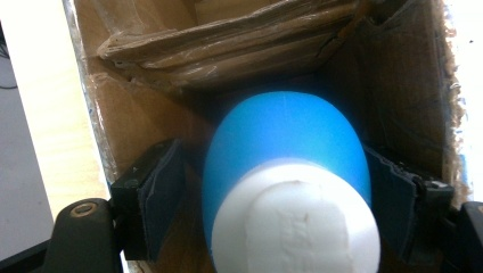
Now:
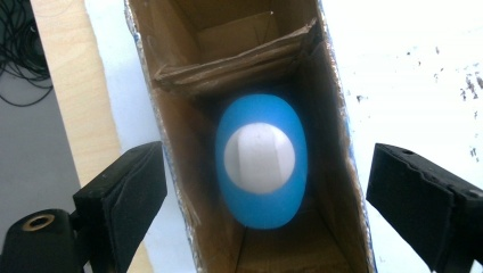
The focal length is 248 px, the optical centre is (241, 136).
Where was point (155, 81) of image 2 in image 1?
[99, 60]
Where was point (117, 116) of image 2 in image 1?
hidden
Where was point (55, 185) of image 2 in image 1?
hidden
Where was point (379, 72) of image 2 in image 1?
hidden
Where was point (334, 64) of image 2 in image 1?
[452, 34]
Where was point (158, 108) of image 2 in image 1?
[99, 111]
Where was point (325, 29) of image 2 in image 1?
out of view
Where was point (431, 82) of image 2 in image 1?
out of view
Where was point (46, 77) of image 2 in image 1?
hidden
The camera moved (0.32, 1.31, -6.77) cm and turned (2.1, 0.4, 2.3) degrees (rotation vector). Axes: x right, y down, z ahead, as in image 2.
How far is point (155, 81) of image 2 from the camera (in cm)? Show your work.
Same point in image 1: (99, 60)
Lens distortion: small
Corrected for the turn = (99, 60) rotated by (-2.1, -0.4, -2.3) degrees = (95, 75)
Disparity in x = 95 − 155 = -60 px
Pixels from centre = 95 − 241 = -146 px
Depth = (focal length × move right − pixels from centre × move ahead) / disparity = (248 × 0.32 − (-146) × (-6.77)) / (-60) = (79.36 − 988.42) / (-60) = -909.06 / (-60) = 15.2 cm
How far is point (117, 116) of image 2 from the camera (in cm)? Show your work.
Same point in image 1: hidden, so can't triangulate
Depth by eye ≈ 32.8 cm
